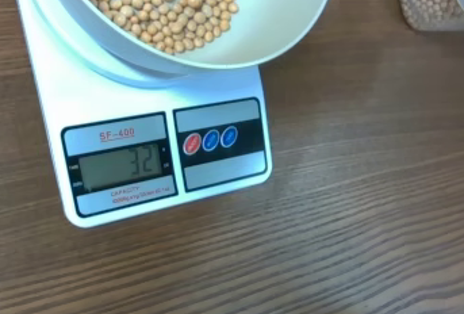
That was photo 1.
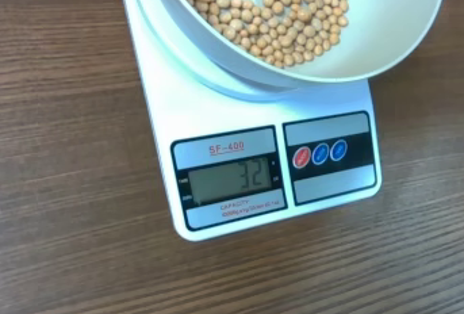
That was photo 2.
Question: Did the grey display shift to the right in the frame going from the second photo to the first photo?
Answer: no

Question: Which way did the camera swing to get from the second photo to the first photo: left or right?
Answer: right

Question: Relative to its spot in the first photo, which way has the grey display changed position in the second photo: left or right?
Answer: right

